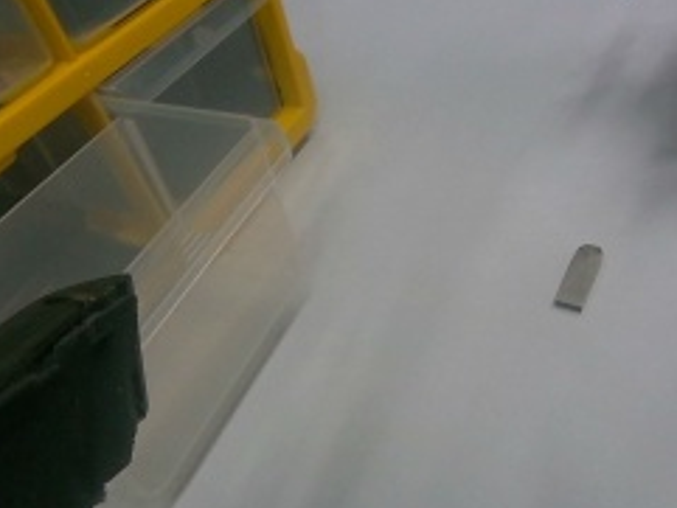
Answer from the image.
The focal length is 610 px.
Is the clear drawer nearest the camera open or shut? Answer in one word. Open
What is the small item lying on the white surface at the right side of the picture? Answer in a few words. A small, flat grey strip
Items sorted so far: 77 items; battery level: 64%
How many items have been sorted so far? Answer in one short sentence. So far, 77 items have been sorted.
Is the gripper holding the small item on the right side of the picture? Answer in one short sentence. No, that item is lying by itself, away from the gripper.
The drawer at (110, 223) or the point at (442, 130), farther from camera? the point at (442, 130)
